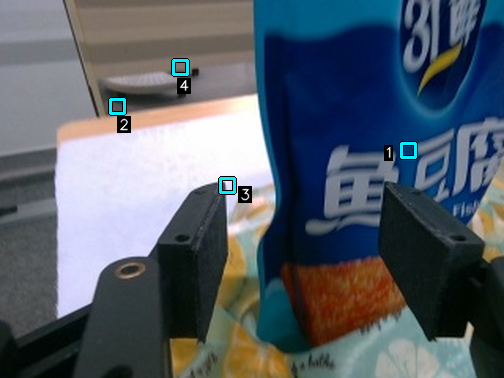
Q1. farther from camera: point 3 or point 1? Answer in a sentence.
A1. Point 3, it's more distant.

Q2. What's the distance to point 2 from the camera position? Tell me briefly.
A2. Close to 188.1 centimetres.

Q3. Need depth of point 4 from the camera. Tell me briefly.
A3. About 148.7 centimetres.

